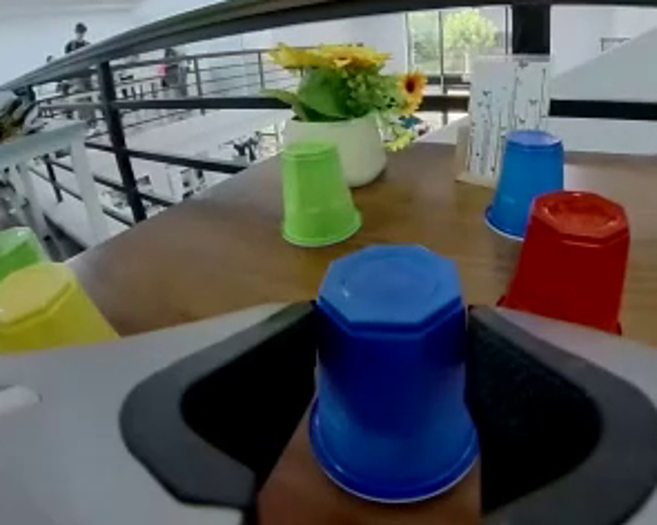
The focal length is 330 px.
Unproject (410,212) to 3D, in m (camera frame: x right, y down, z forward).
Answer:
(0.077, -0.045, 0.311)

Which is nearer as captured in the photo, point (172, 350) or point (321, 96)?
point (172, 350)

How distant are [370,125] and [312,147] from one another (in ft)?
0.392

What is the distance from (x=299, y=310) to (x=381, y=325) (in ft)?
0.087

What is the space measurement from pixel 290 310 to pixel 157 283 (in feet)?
0.656

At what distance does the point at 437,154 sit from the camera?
16.92 inches

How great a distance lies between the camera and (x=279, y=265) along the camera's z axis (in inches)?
10.76

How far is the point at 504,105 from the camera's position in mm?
286

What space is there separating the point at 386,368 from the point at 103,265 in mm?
292

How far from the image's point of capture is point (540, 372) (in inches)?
2.95

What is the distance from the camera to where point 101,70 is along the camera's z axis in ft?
3.401

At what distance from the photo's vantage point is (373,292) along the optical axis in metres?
0.113

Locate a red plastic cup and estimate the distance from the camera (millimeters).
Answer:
[577, 261], 123 millimeters

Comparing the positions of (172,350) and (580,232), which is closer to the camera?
(172,350)

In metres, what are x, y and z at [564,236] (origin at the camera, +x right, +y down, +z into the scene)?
(0.099, -0.005, 0.124)

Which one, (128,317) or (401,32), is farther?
(401,32)

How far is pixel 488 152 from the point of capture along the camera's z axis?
316mm

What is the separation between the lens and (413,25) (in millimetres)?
4744
